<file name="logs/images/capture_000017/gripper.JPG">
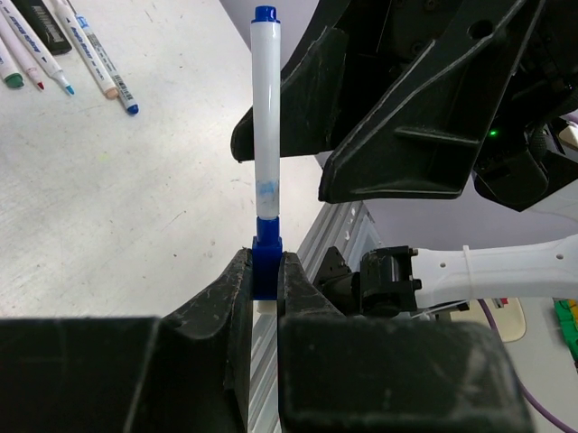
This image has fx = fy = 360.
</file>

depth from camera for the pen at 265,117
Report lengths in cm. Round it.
12 cm.

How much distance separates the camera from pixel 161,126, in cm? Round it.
40 cm.

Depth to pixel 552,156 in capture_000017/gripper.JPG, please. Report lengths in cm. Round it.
24 cm.

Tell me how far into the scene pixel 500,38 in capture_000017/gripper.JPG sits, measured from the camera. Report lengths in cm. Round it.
13 cm.

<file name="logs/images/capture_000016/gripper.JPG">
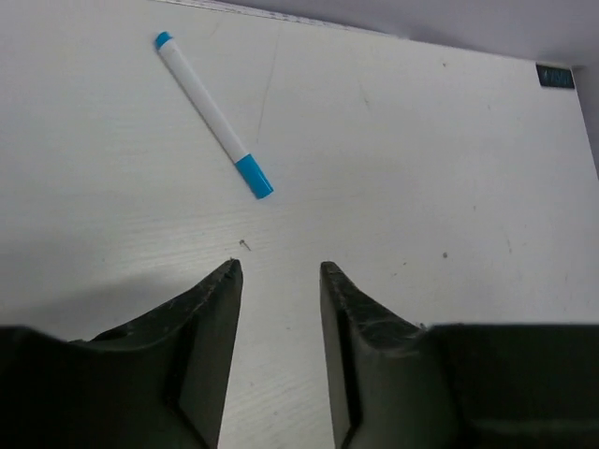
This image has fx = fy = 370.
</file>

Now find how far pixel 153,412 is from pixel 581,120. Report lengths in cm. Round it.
71 cm.

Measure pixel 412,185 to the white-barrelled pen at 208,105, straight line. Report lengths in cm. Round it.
20 cm.

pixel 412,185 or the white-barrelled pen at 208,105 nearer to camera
The white-barrelled pen at 208,105.

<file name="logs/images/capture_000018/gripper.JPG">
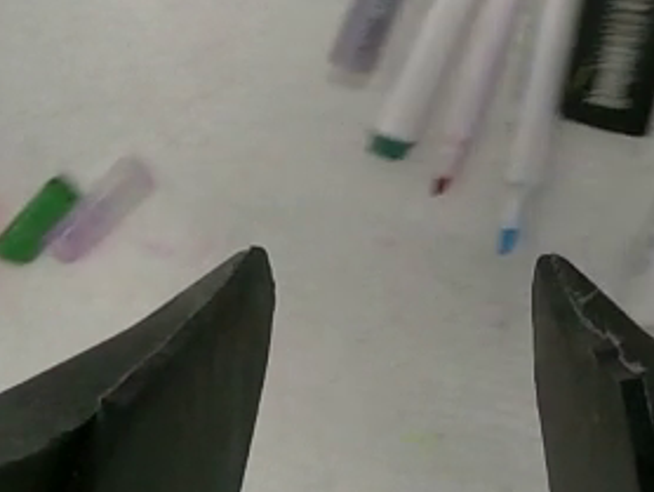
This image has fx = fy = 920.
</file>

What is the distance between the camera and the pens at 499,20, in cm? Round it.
24 cm.

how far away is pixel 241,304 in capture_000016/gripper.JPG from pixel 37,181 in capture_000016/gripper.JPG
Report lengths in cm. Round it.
14 cm.

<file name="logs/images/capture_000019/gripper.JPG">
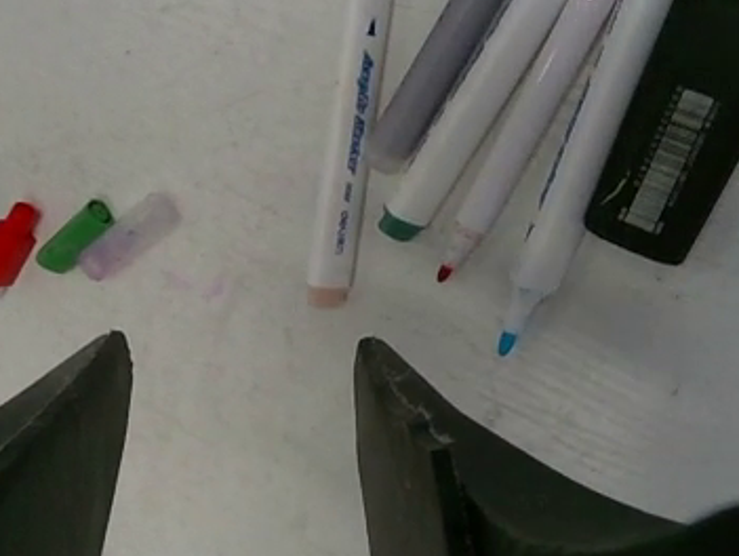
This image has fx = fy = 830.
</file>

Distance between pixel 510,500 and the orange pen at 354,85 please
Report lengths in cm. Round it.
17 cm.

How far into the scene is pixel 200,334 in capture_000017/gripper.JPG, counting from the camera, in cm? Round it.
7 cm.

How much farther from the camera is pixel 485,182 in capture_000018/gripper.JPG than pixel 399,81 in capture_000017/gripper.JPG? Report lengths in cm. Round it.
13 cm.

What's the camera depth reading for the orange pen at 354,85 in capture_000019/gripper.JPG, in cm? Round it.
23 cm.

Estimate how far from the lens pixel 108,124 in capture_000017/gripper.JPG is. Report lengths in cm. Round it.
35 cm.

